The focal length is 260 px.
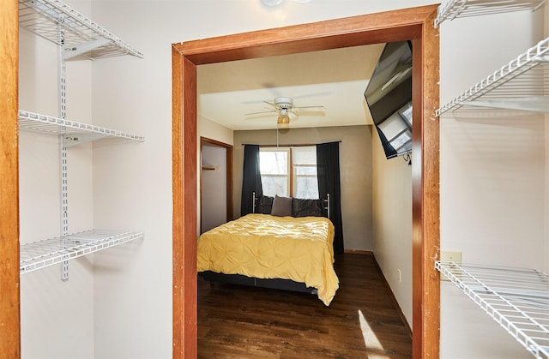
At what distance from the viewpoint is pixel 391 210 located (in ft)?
10.5

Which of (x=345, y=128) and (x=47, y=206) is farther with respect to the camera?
(x=345, y=128)

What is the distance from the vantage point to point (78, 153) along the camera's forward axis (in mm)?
1244

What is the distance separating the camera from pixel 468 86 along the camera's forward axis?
0.93 meters

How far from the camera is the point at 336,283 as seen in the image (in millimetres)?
2746

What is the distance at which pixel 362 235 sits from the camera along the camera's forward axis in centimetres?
505

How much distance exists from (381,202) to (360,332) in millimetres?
2174

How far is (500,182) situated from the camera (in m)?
0.91

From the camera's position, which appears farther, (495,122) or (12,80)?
(495,122)

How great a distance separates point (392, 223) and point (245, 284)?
6.35 feet

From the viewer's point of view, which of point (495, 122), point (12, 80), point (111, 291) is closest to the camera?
point (12, 80)

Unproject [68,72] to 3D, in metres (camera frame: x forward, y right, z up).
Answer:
(1.18, -0.95, 0.49)

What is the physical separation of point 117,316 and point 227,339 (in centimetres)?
125

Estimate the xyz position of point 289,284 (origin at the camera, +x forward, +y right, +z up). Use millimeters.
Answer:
(2906, 171, -1190)

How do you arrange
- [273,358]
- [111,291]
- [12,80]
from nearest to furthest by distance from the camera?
[12,80] < [111,291] < [273,358]

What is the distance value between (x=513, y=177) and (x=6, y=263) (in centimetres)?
156

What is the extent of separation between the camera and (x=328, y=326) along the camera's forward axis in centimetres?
246

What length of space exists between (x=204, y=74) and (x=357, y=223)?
394 cm

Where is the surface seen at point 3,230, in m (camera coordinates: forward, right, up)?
(0.65, -0.69, -0.13)

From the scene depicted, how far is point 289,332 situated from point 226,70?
2.53 meters

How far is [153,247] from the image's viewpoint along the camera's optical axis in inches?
48.3

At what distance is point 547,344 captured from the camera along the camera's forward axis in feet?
2.67

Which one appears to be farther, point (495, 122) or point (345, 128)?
point (345, 128)
